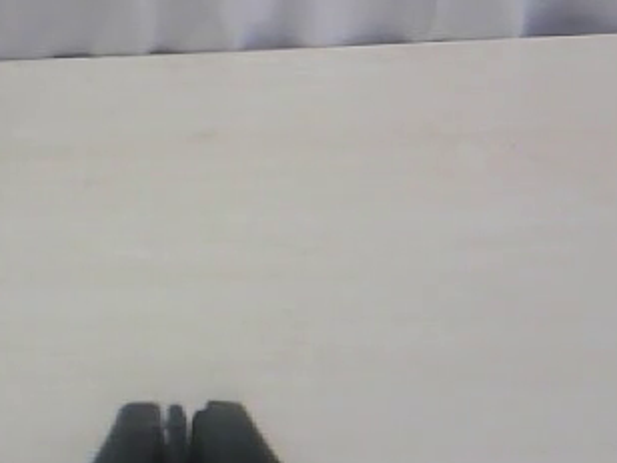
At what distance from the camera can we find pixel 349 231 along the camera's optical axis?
0.478 m

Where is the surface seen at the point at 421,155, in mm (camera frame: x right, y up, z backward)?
(60, 41, -541)

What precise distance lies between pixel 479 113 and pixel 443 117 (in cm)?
2.2

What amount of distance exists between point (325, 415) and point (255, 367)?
0.038m

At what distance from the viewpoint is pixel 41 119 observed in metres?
0.570

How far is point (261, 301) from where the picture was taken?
430mm

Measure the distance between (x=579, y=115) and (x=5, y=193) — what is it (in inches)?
12.68

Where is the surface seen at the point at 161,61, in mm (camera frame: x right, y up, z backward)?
(-96, 111, -638)

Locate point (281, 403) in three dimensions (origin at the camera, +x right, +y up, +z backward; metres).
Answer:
(-0.010, -0.066, -0.378)

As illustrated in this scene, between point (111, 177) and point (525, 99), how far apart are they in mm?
248

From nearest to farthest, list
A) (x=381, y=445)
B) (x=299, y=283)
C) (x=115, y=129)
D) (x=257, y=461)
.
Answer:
1. (x=257, y=461)
2. (x=381, y=445)
3. (x=299, y=283)
4. (x=115, y=129)

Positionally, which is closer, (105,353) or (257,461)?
(257,461)

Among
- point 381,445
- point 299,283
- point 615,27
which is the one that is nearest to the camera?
point 381,445

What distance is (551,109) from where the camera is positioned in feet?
1.929

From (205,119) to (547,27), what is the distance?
0.250 metres

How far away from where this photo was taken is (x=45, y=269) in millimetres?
447

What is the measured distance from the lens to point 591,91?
0.608 m

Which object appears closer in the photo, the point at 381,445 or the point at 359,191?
the point at 381,445

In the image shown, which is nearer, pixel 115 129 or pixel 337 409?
pixel 337 409

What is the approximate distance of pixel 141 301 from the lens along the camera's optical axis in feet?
1.403

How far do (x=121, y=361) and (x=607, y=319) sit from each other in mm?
203

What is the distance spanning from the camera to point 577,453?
0.363 metres

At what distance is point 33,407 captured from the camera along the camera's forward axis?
371 mm
